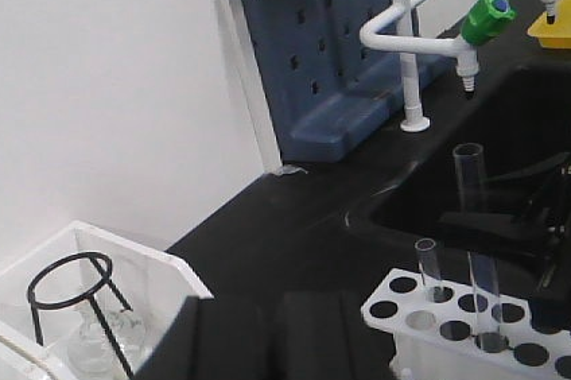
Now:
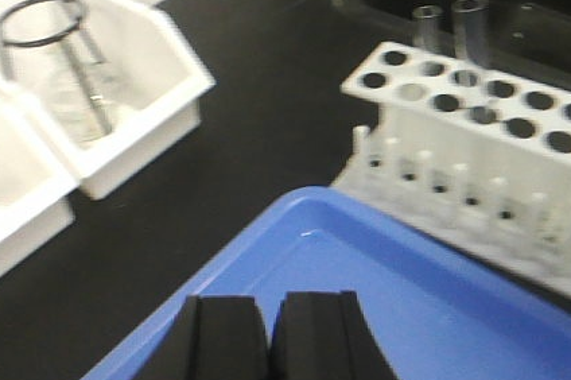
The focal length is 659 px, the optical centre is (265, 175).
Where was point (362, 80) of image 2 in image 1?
[373, 309]
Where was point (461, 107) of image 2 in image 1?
[470, 334]
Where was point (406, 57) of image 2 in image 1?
[413, 283]
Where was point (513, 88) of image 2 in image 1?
[521, 311]
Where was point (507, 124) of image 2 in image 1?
[517, 351]
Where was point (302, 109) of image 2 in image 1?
hidden
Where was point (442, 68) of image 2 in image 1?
[450, 292]
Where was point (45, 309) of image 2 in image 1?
out of view
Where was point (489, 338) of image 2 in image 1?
out of view
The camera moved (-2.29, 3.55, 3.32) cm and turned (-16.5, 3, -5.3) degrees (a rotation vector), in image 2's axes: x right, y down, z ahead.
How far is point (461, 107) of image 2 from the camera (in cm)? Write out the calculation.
Match in image 1: (470, 334)
Lens distortion: small
Corrected for the turn = (470, 334) rotated by (16.5, -3, 5.3) degrees = (421, 156)
Shift in y = 156 − 107 = 49 px
Pixels from centre = 156 − 175 = -19 px
Depth = (focal length × move down − pixels from centre × move ahead) / shift = (659 × 3.55 − (-19) × 3.32) / 49 = (2339.45 − (-63.08)) / 49 = 2402.53 / 49 = 49.0 cm
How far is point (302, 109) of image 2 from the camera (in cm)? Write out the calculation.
Match in image 1: hidden, so can't triangulate
Estimated depth ≈ 66.2 cm
